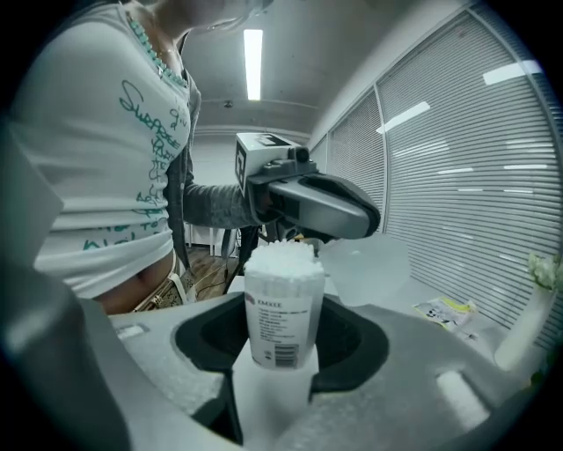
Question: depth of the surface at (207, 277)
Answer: Roughly 178.5cm.

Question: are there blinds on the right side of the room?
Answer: yes, there are closed blinds along the right side.

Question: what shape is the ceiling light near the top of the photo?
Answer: it's a long, thin rectangle.

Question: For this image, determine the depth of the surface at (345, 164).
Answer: Roughly 146.2cm.

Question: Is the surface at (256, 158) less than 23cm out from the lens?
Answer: Yes

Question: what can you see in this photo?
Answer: there's a person in a white top with green writing, a hand-held gripper device, a labelled container full of white bits, window blinds, a white vase with flowers, a yellow and white packet and a ceiling light.

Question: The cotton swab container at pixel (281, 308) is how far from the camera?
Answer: 6.2cm from the camera.

